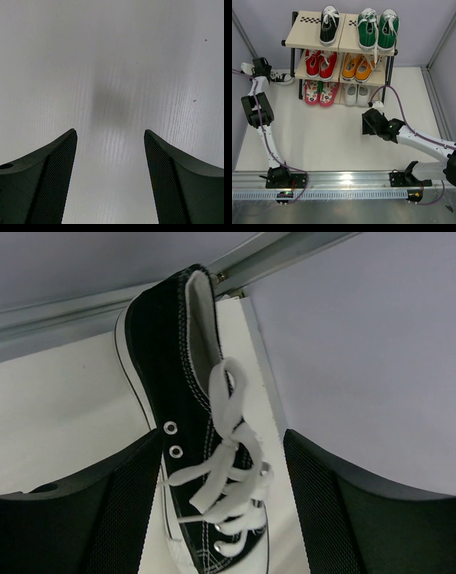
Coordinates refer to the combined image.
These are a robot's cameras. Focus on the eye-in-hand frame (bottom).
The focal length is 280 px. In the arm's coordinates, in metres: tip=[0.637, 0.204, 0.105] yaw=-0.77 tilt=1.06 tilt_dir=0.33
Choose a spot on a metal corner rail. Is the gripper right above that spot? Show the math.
Metal corner rail: at (285, 253)
Going straight down, the gripper lands at: (196, 435)
Gap right in the image ≈ 0.088 m
Gap up in the image ≈ 0.144 m
Image right, in the arm's axes = (cos(yaw), sin(yaw)) = (cos(-0.77), sin(-0.77)) = (0.718, -0.696)
Image up, in the arm's axes = (-sin(yaw), cos(yaw)) = (0.696, 0.718)
Move = gap right · image right + gap up · image up = 0.088 · (0.718, -0.696) + 0.144 · (0.696, 0.718) = (0.163, 0.042) m
Goal = tip + move = (0.637, 0.204) + (0.163, 0.042) = (0.800, 0.246) m
Distance to move = √(0.163² + 0.042²) = 0.168 m
Lined up (within 0.02 m)? 0.168 ≥ 0.02, so no
